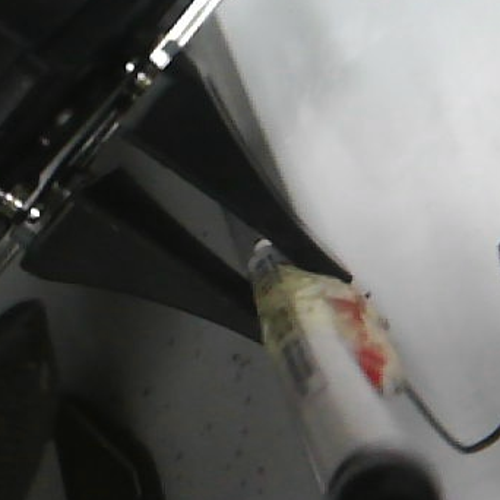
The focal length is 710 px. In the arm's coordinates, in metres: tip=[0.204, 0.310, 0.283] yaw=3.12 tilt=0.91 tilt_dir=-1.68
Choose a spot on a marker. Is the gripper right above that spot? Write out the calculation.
Marker: at (334, 379)
Where the gripper would land: (300, 362)
Gap right in the picture ~ 0.005 m
Gap up in the picture ~ -0.004 m
Picture right, in the arm's axes = (cos(yaw), sin(yaw)) = (cos(3.12), sin(3.12)) = (-1.000, 0.022)
Picture up, in the arm's axes = (-sin(yaw), cos(yaw)) = (-0.022, -1.000)
Move = gap right * picture right + gap up * picture up = 0.005 * (-1.000, 0.022) + (-0.004) * (-0.022, -1.000) = (-0.005, 0.004) m
Target = tip + move = (0.204, 0.310) + (-0.005, 0.004) = (0.199, 0.314) m
Length of the move = sqrt((-0.005)**2 + 0.004**2) = 0.006 m
Lined up (within 0.02 m)? 0.006 < 0.02, so yes
